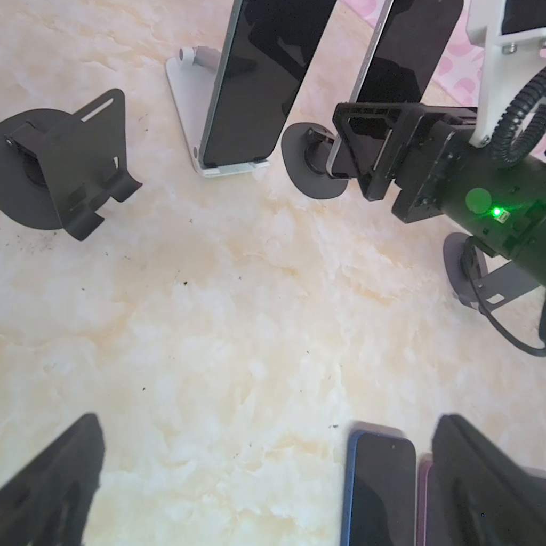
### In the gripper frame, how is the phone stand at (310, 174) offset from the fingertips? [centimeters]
4.8 centimeters right, 2.9 centimeters down, 29.2 centimeters forward.

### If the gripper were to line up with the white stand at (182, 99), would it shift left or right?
Left.

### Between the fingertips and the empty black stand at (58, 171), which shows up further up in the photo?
The empty black stand at (58, 171).

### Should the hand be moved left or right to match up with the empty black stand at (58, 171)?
Left.

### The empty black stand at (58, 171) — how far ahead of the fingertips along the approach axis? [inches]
~4.9 inches.

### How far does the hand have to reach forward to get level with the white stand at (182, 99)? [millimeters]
~270 millimeters.

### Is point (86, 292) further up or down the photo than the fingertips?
Up.

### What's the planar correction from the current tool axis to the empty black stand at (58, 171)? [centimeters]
11.0 centimeters left, 2.8 centimeters up.

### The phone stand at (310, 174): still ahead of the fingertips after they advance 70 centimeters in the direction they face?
Nope.

